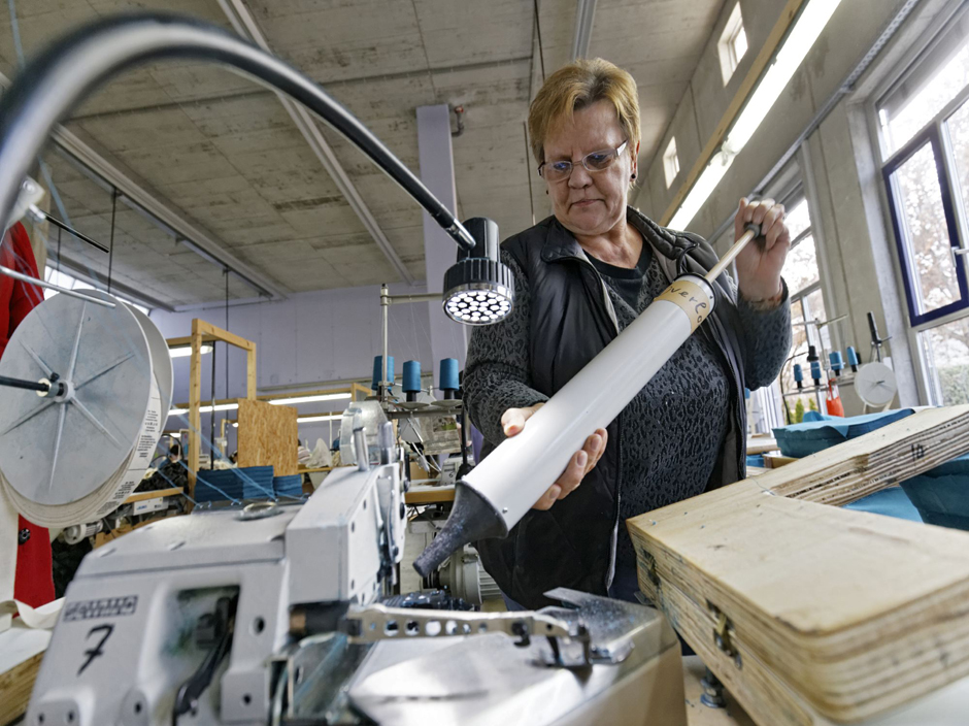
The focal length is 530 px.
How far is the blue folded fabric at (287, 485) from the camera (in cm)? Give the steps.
Endpoints: (273, 485), (302, 485)
True size ≈ 15.0 cm
Size in pixels = 302 − 273 = 29 px
Depth = focal length × true size ÷ size in pixels = 530 × 15.0 ÷ 29 = 274.1 cm
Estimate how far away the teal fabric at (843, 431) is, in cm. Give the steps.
Endpoints: (784, 455), (911, 408)
True size ≈ 34.4 cm
Size in pixels = √((911 − 784)² + (455 − 408)²) = 135 px
Depth = focal length × true size ÷ size in pixels = 530 × 34.4 ÷ 135 = 135.1 cm
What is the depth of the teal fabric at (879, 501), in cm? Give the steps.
Endpoints: (845, 505), (922, 520)
True size ≈ 12.1 cm
Size in pixels = √((922 − 845)² + (520 − 505)²) = 78 px
Depth = focal length × true size ÷ size in pixels = 530 × 12.1 ÷ 78 = 82.2 cm
